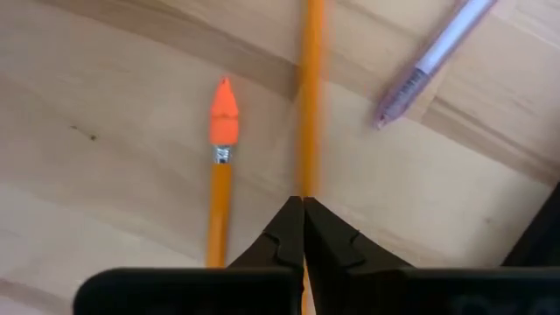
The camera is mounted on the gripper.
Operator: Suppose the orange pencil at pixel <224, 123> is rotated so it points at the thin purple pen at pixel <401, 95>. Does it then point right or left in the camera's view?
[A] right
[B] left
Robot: [A] right
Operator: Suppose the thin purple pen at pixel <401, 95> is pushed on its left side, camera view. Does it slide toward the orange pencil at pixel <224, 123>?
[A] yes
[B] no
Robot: [B] no
